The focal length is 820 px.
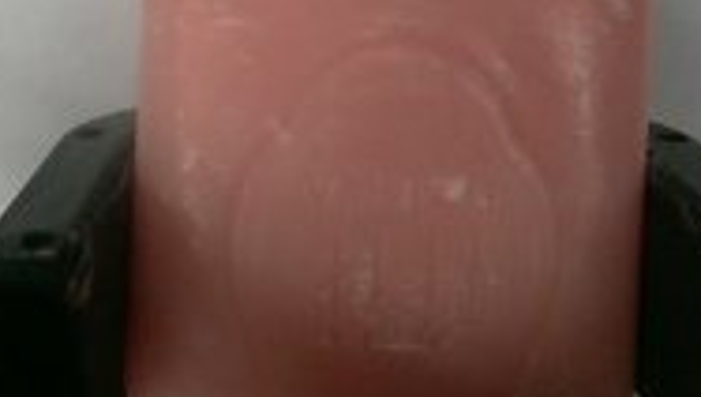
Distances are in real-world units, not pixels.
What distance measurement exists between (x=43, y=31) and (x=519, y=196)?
0.236 feet

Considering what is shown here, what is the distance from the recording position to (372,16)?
0.069 m

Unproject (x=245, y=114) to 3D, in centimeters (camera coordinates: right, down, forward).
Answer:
(-0.9, -0.7, 6.8)

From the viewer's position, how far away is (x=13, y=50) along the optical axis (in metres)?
0.108

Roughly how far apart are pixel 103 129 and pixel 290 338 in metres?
0.034

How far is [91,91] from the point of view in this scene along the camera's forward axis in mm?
110

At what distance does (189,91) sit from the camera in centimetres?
6.8

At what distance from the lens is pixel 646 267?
0.080 m

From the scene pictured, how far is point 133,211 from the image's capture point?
74 millimetres

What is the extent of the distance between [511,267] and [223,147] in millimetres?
26

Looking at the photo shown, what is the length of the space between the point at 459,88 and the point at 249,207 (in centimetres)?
2.0

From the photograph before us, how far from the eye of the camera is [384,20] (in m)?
0.069

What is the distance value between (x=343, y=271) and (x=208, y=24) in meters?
0.024

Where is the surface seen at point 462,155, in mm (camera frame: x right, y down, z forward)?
(9, -4, 70)

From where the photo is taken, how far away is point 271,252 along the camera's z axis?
0.227 feet

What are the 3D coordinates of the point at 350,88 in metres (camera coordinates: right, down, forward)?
(0.000, -0.009, 0.069)

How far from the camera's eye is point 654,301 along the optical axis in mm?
79
